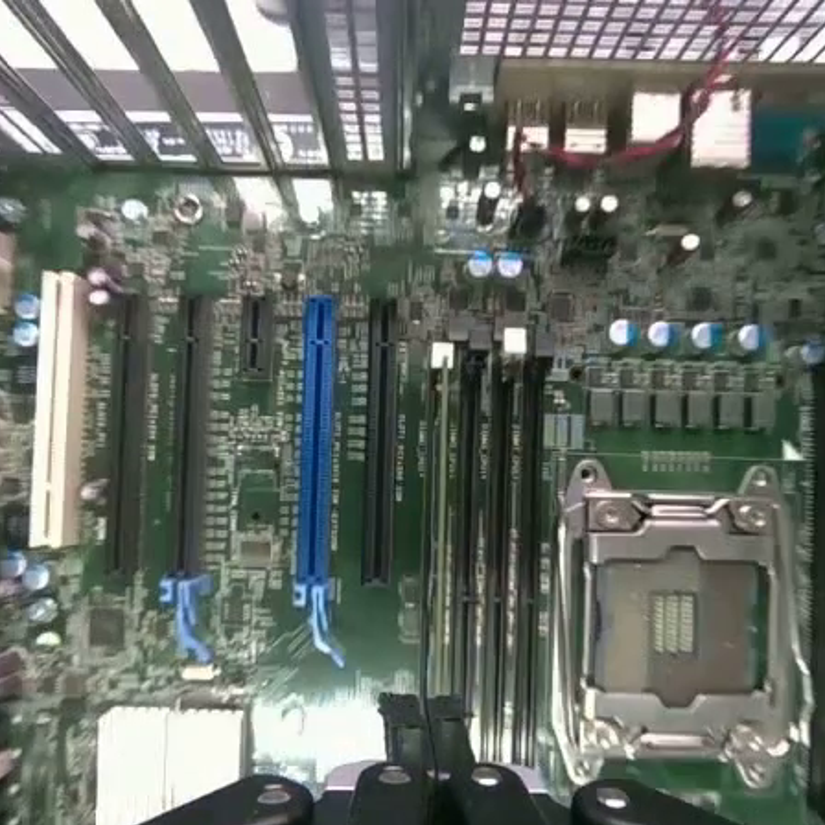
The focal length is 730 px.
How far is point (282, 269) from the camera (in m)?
0.237
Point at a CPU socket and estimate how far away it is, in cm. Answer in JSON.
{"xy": [674, 645], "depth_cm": 22.9}
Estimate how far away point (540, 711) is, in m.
0.230
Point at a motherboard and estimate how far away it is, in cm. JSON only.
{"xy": [544, 446], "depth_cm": 23.4}
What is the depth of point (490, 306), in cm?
23.6
